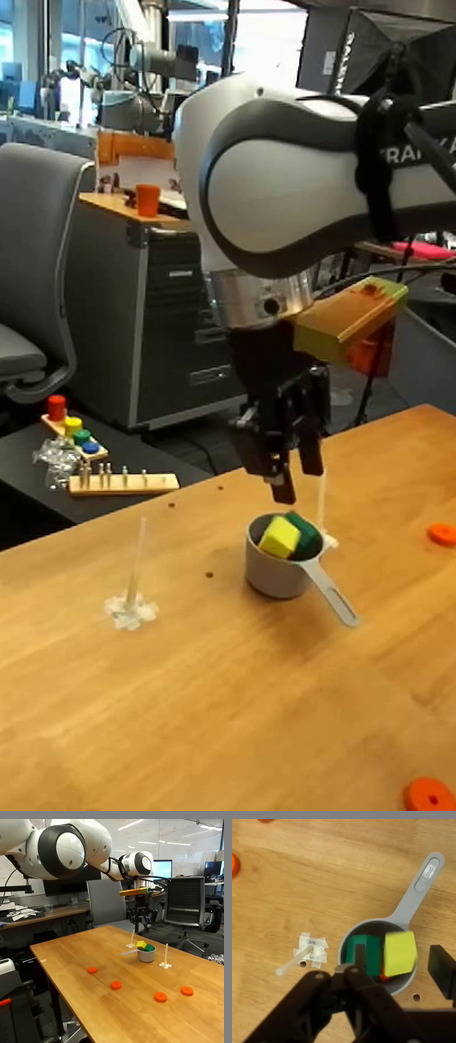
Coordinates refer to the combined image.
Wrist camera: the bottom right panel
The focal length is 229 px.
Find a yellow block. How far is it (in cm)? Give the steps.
Pixel: (400, 953)
Opposite edges: (383, 955), (417, 953)
Size in pixels = sqrt((417 - 383)**2 + (955 - 953)**2) = 34 px
True size ~ 2.9 cm
Depth = focal length * true size / size in pixels = 229 * 2.9 / 34 = 19.5 cm
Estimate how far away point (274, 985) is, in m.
0.325
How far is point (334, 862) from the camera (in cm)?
30.9
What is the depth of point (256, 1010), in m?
0.330
